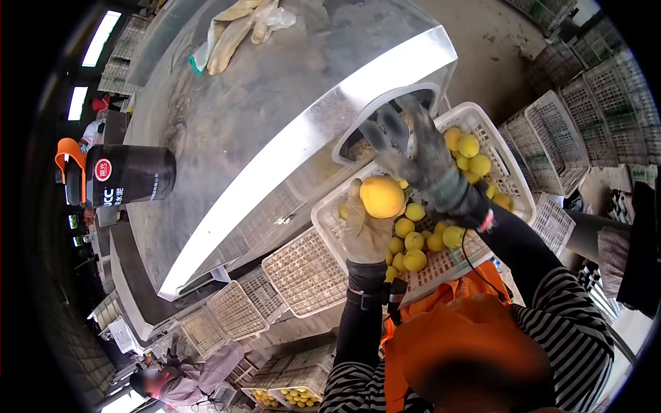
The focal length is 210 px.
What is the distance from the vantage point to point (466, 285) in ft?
1.502

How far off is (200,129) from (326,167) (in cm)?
47.2

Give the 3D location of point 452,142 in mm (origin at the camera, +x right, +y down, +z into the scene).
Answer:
(307, -210, 559)

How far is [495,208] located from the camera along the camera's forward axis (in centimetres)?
25.9

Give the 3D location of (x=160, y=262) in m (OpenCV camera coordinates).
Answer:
(-0.442, 0.115, 0.336)

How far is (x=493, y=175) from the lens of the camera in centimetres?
54.2

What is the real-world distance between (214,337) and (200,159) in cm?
133.8

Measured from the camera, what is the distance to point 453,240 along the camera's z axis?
1.895ft

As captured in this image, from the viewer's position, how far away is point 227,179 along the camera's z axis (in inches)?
9.73

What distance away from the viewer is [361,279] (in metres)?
0.347

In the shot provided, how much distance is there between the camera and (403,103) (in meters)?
0.392

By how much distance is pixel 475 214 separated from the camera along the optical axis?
0.264 metres

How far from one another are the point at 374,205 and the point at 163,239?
440 mm

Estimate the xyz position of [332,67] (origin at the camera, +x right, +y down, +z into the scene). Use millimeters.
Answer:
(-19, -160, 194)

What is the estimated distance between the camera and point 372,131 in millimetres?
412
